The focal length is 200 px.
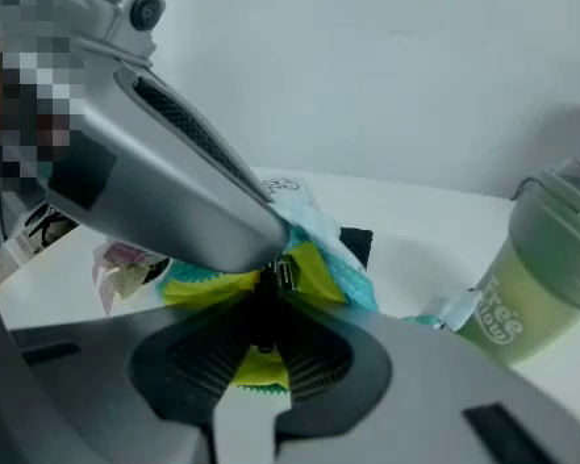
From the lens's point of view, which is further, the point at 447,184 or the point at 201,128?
the point at 447,184

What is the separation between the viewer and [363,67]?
0.299m

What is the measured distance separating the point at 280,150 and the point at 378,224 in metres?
0.314

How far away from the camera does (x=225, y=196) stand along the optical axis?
6.4 centimetres

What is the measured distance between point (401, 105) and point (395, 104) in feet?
0.046

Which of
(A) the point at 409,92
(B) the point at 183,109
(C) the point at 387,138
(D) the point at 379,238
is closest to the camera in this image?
(B) the point at 183,109

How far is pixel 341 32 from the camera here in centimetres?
26.3

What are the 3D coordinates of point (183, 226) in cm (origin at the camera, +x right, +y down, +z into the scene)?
(-3.5, -0.1, 6.0)

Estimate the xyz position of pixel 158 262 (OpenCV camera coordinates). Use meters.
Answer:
(-0.104, 0.028, 0.141)

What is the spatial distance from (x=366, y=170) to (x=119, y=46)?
471 millimetres

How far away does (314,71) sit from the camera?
32.8 cm

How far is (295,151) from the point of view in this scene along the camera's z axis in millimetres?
458

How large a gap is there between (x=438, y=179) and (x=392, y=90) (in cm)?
22.4

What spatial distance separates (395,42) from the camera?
0.823 ft

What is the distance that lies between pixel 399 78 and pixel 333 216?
1.016 feet

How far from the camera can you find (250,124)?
1.457 ft

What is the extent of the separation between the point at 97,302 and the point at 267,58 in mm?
522

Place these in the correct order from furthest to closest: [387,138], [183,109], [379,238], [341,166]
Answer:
[341,166] → [387,138] → [379,238] → [183,109]

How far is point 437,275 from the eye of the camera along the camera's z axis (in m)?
0.196

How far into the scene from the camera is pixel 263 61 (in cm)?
33.6

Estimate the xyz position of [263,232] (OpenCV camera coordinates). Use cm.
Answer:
(-1.0, 0.0, 7.8)

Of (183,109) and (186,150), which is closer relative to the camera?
(186,150)

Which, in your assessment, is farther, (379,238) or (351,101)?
(351,101)
